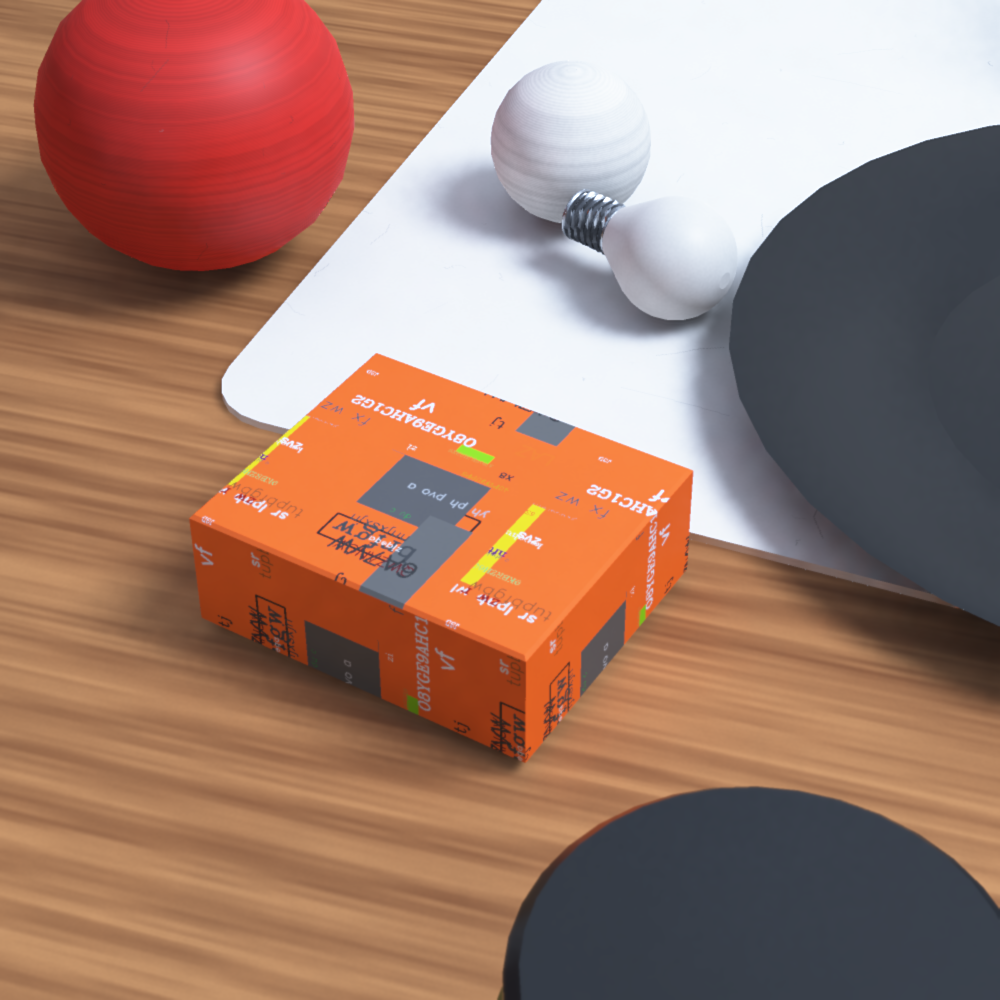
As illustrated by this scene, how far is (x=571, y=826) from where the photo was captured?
423mm

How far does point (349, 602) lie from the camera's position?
43.4 cm

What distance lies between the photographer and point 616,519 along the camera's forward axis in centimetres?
44.5

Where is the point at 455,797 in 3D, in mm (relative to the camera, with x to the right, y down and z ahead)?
(-9, 59, 429)

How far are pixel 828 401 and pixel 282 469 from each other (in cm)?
13.2

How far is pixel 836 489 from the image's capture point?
477mm

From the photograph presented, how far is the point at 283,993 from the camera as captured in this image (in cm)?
39.3

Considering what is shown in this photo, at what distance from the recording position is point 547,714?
433 millimetres

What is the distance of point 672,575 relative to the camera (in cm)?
47.0

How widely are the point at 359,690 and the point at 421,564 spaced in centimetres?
3.5

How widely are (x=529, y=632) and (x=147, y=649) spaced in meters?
0.092

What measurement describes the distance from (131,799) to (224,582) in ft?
0.167

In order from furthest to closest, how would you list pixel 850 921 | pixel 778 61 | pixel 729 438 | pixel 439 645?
pixel 778 61
pixel 729 438
pixel 439 645
pixel 850 921

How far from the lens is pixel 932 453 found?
1.633 feet

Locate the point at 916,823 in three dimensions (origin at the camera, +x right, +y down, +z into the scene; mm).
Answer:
(81, 63, 423)

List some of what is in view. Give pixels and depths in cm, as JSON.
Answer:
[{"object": "box", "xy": [445, 551], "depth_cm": 43.8}, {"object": "bulb", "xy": [659, 250], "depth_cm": 53.0}]

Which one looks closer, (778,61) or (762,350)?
(762,350)

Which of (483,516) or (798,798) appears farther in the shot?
(483,516)
